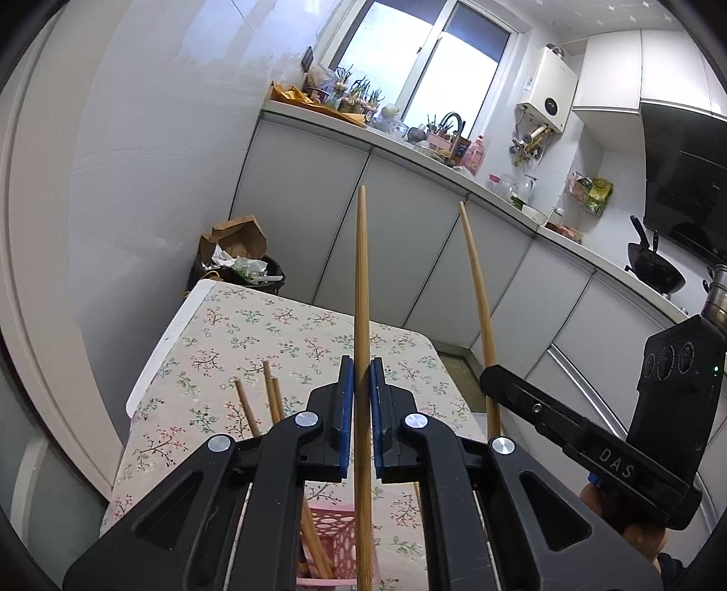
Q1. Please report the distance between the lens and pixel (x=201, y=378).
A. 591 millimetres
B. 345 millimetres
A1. B

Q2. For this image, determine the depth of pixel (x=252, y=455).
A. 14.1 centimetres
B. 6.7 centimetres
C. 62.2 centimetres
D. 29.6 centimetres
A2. B

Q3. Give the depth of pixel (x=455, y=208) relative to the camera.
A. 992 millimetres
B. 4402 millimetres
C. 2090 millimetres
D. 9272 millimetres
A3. A

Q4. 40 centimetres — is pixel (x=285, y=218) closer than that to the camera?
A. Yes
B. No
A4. B

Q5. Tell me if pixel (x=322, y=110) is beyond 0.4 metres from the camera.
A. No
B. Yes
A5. B

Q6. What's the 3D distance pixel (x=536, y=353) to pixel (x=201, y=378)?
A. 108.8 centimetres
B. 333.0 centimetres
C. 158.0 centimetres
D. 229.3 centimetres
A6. A

